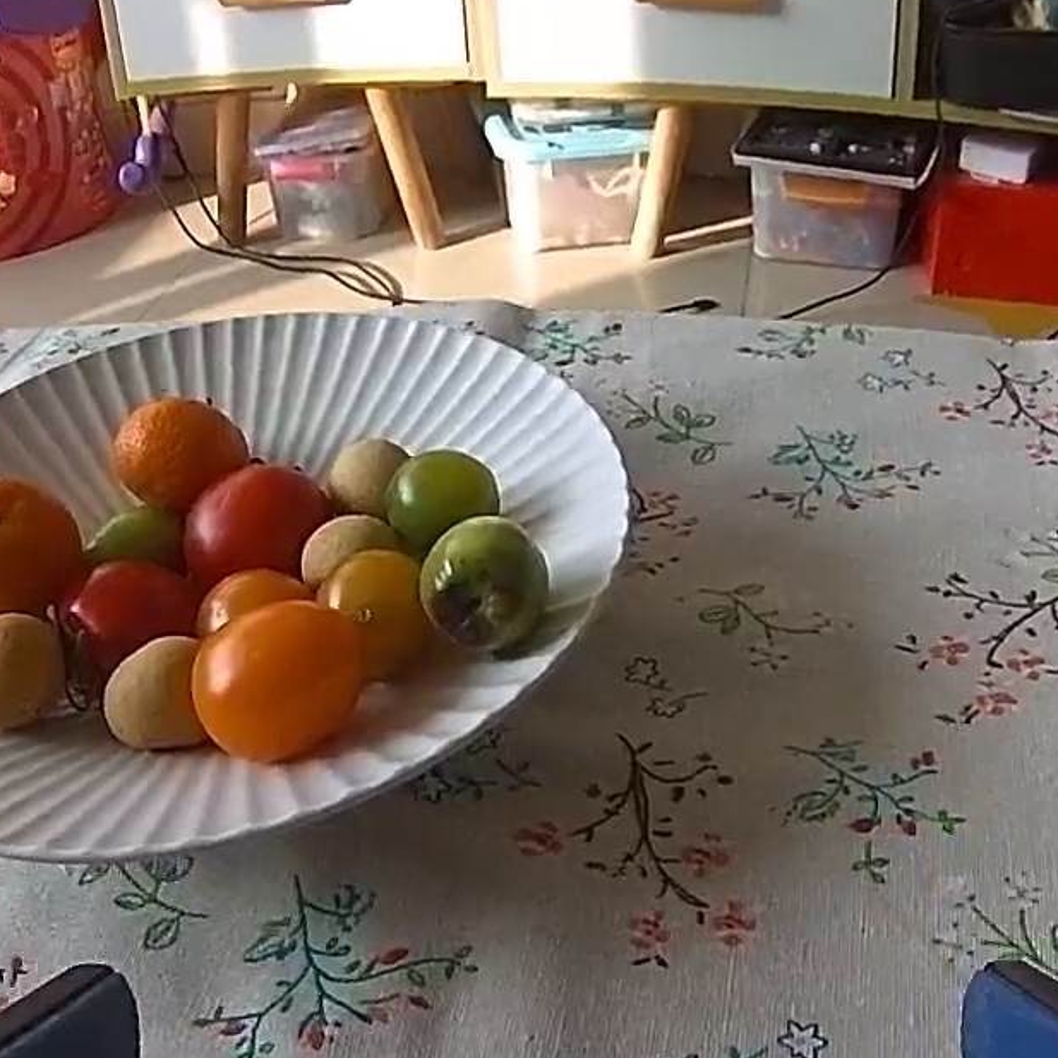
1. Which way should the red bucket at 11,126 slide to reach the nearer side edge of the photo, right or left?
left
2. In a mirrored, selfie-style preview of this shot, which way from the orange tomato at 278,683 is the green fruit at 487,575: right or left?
left
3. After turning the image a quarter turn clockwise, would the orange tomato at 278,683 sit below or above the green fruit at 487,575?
above
